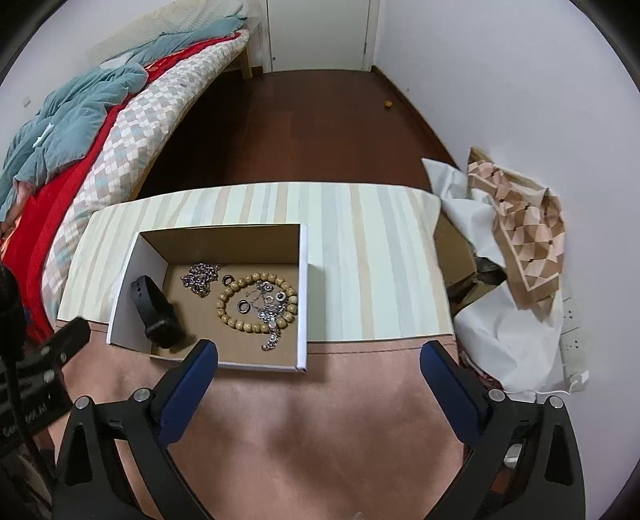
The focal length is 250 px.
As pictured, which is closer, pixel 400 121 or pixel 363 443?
pixel 363 443

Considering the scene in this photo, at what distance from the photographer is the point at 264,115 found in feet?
3.938

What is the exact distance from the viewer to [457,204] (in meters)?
0.611

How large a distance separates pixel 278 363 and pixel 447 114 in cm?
126.6

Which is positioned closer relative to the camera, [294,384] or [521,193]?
[294,384]

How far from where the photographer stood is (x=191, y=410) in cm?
7.7

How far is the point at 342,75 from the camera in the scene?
155.5cm

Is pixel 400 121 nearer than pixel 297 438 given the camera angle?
No

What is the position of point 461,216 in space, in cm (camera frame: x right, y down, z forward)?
(40.2, -15.7, 59.9)

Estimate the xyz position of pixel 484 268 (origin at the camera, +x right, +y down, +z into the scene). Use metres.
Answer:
(0.461, -0.010, 0.571)

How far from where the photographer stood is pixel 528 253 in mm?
481

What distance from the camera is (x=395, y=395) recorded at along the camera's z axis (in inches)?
8.39

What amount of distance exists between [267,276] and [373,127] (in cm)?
125.2

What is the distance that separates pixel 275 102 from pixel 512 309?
1.621m

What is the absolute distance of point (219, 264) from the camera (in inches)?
10.58

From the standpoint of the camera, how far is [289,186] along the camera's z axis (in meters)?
0.327

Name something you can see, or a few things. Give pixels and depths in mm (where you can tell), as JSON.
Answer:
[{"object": "silver chain", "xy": [200, 278]}, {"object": "wooden bead bracelet", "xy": [256, 300]}, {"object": "striped sheet", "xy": [380, 256], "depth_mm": 281}, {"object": "black strap", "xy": [154, 310], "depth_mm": 189}]

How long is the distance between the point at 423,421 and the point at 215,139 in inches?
55.62
